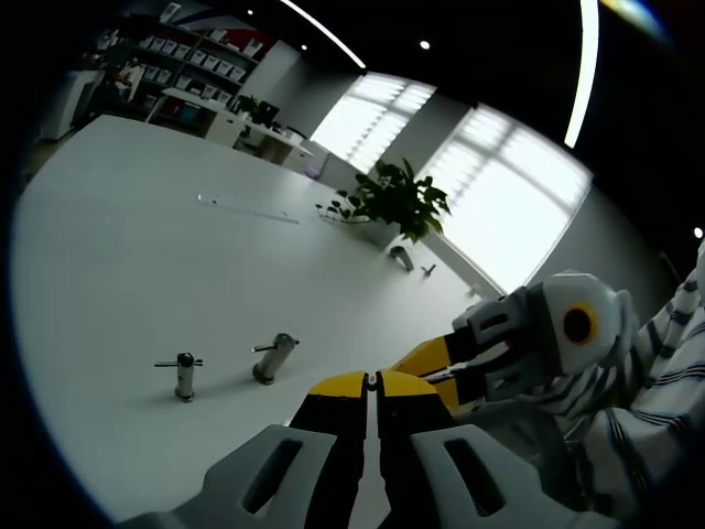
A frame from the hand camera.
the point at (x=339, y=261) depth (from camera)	58.6 cm
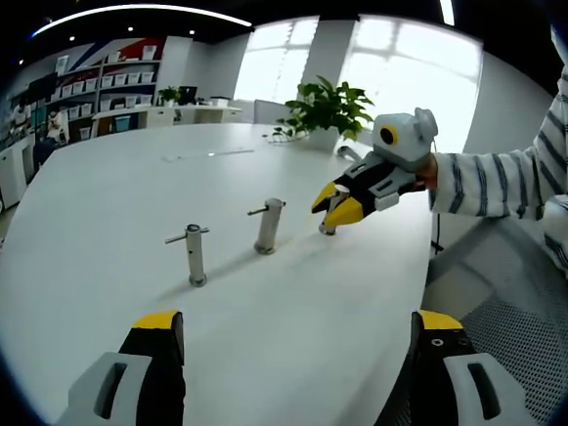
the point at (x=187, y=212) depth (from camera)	28.2 cm
